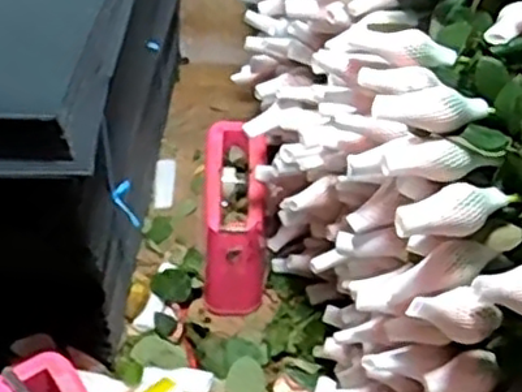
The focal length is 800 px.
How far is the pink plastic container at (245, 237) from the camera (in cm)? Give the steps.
Opposite edges: (234, 119), (232, 315)
True span: about 21.3 cm
Span in pixels = sqrt((234 - 232)^2 + (315 - 119)^2) = 196 px
Distance = focal length * true span / span in pixels = 800 * 21.3 / 196 = 86.9 cm
